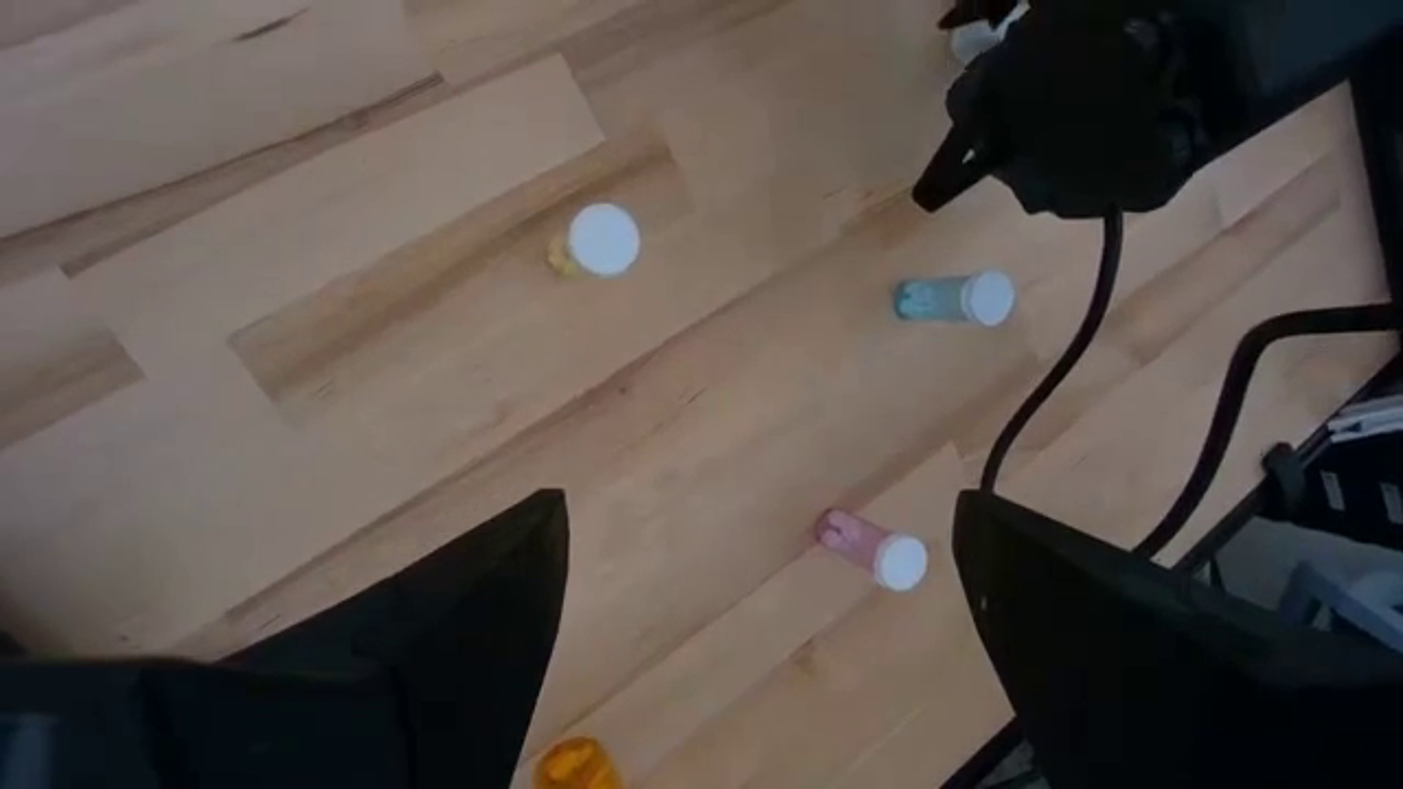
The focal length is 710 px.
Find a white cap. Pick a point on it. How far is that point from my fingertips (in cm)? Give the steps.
Where the fingertips would meet: at (771, 525), depth ≈ 11.0 cm
White cap: at (606, 242), depth ≈ 26.2 cm
Ahead = object depth − fingertip depth = 26.2 − 11.0 = 15.2 cm
Right of the fingertips ≈ -4.7 cm
Down from the fingertips ≈ -7.8 cm
Distance = √(ahead² + right² + down²) = √(15.2² + (-4.7)² + (-7.8)²) = 17.7 cm
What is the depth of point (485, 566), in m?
0.077
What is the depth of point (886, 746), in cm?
42.4
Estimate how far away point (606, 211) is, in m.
0.261
